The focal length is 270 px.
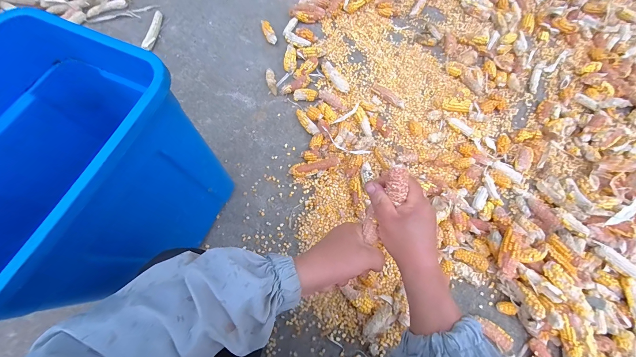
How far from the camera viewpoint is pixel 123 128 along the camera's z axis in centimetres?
32.3

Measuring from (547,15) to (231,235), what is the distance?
136.9cm

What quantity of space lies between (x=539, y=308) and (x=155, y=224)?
0.83 m

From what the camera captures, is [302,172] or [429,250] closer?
[429,250]

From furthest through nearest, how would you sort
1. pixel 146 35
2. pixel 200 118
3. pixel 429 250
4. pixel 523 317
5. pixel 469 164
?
1. pixel 146 35
2. pixel 200 118
3. pixel 469 164
4. pixel 523 317
5. pixel 429 250

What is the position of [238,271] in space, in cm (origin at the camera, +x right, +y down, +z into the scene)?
(-7.7, 9.0, 26.0)

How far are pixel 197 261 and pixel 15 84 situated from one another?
435 millimetres

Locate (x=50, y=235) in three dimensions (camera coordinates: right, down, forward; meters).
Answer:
(-0.281, 0.060, 0.282)

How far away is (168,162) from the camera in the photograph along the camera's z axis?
438mm

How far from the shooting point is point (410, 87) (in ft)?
2.95

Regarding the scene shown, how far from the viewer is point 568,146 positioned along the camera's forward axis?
83.1 cm

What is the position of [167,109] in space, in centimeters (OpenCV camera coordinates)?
(-22.2, -10.2, 39.7)

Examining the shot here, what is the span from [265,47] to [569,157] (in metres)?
1.05

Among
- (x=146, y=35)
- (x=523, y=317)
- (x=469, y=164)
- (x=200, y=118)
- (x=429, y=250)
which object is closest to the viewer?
(x=429, y=250)

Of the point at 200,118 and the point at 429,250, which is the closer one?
the point at 429,250

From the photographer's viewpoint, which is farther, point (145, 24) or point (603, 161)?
point (145, 24)

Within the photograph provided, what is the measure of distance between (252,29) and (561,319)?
1.25 m

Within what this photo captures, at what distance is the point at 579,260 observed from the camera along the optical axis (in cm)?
66.7

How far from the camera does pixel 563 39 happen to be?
0.98 meters

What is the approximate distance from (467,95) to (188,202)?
86.7 centimetres

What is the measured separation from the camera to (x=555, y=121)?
836 millimetres

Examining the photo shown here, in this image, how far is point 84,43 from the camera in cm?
46.0

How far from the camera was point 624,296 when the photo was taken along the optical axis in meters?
0.66
